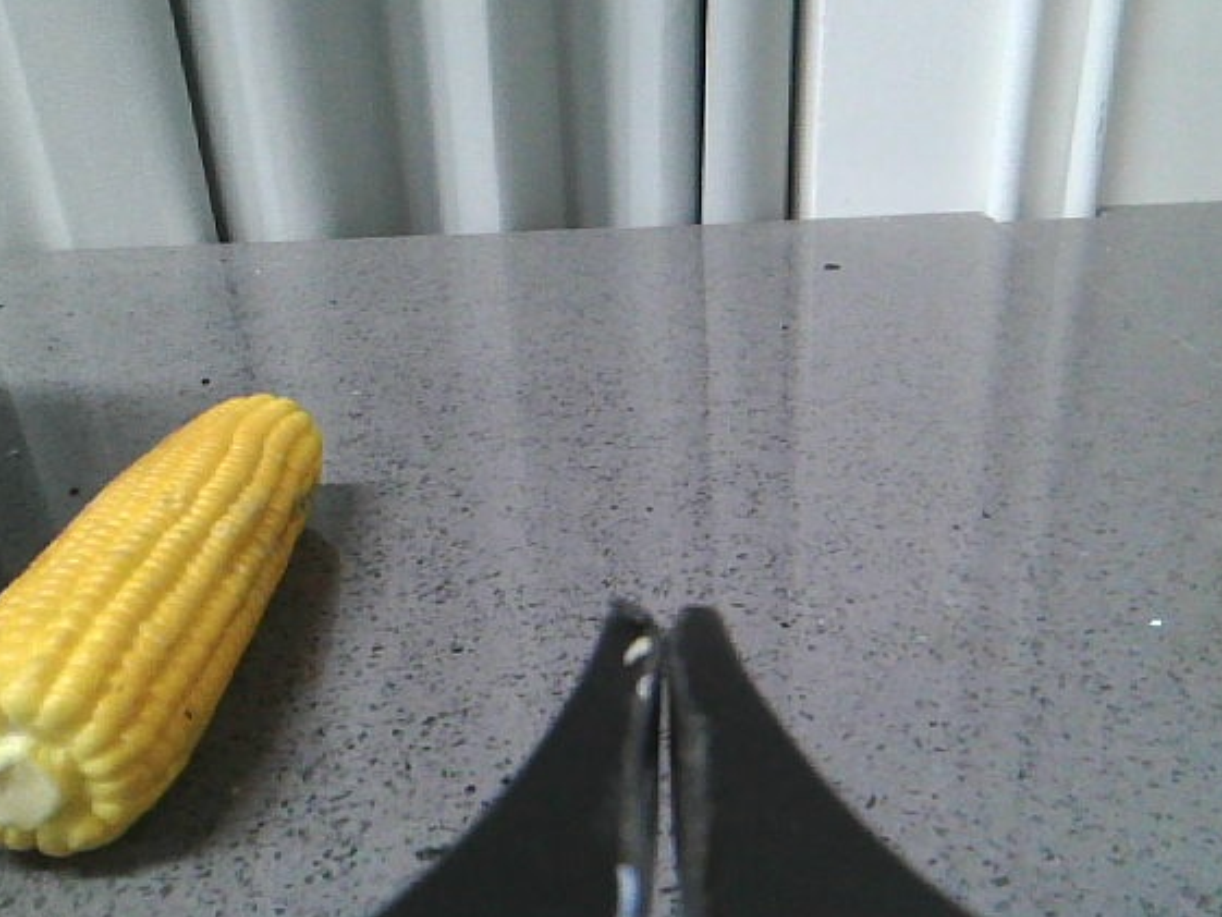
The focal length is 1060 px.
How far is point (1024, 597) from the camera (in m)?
0.292
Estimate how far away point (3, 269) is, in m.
0.608
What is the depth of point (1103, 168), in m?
0.683
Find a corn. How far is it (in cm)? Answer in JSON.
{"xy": [94, 671], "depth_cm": 20.3}
